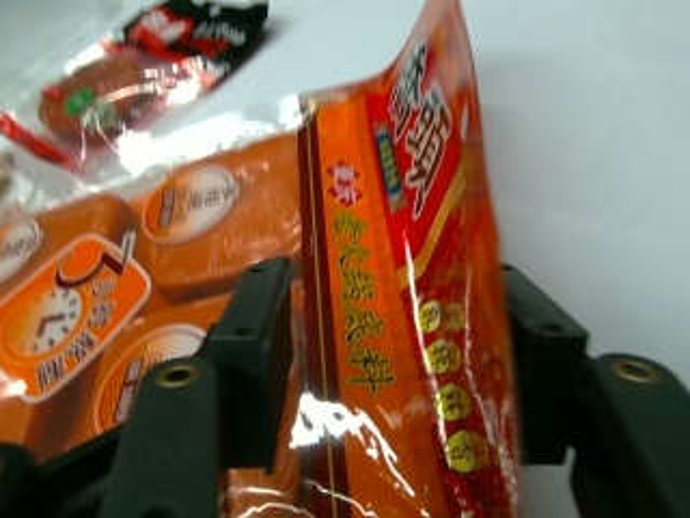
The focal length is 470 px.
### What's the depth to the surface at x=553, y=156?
0.158 metres

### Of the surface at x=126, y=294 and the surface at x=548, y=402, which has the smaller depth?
The surface at x=548, y=402

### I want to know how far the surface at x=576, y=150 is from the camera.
0.157 metres

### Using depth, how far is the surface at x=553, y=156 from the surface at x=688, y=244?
0.049 metres

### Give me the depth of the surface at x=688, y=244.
0.127 metres

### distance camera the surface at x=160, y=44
0.283 metres

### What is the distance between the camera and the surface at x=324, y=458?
0.104 metres

